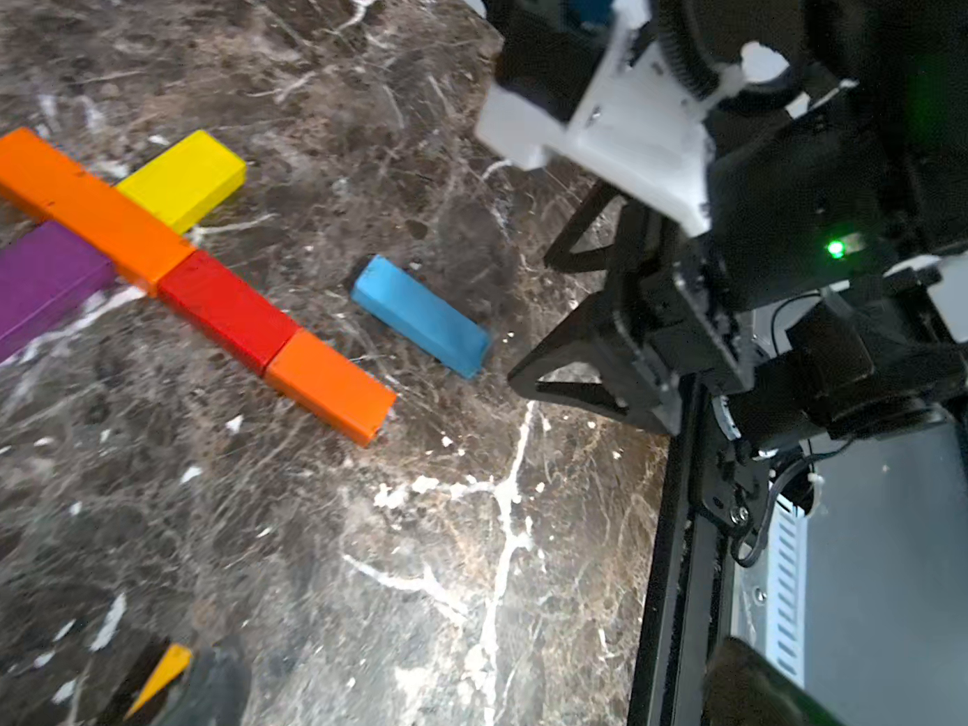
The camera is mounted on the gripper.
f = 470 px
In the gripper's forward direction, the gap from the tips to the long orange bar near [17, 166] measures 6.7 inches.
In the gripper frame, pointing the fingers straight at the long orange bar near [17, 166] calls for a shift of 8.0 inches left and 3.1 inches up.
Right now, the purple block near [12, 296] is 9.0 inches from the gripper tips.
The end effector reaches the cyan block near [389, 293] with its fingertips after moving 1.8 inches left, 0.5 inches up and 8.3 inches forward.
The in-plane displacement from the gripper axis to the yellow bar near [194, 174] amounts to 5.7 inches left and 2.9 inches up.
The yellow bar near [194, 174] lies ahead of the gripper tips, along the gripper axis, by 8.3 inches.
